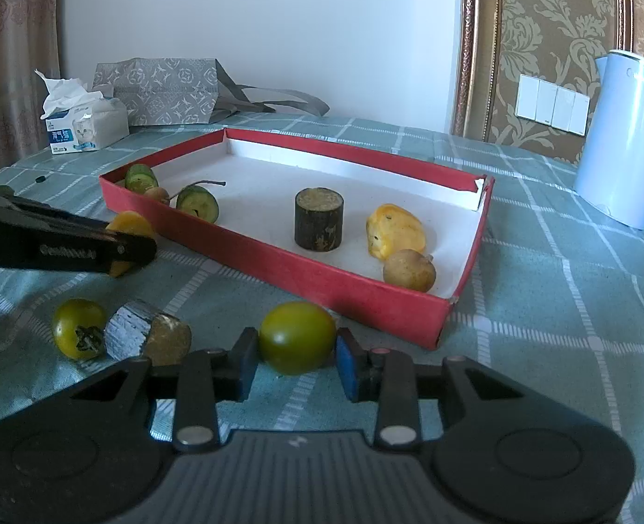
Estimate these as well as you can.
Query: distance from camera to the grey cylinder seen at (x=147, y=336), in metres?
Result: 0.133 metres
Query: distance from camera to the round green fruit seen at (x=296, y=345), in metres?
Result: 0.133 metres
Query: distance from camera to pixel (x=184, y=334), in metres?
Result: 0.150 metres
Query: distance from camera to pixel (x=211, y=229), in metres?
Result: 0.214 metres
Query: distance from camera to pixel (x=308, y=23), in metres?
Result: 0.664 metres
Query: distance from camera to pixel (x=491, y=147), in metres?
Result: 0.536 metres
